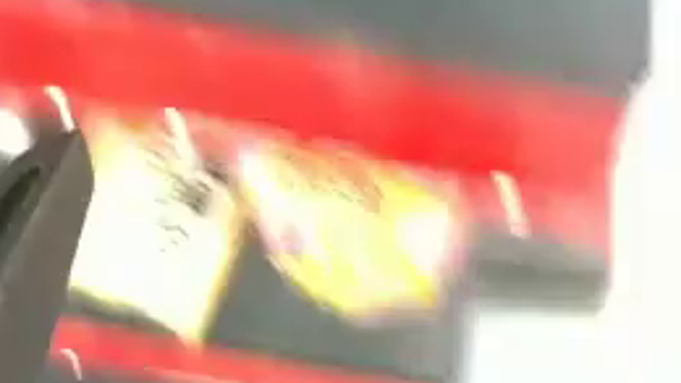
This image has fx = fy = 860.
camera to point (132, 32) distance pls 0.267 m
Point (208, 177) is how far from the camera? 0.676 m
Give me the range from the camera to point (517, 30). 0.270 m
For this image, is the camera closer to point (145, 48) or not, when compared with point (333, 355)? yes
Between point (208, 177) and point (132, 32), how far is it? 0.412 m
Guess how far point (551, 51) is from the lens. 0.267 m
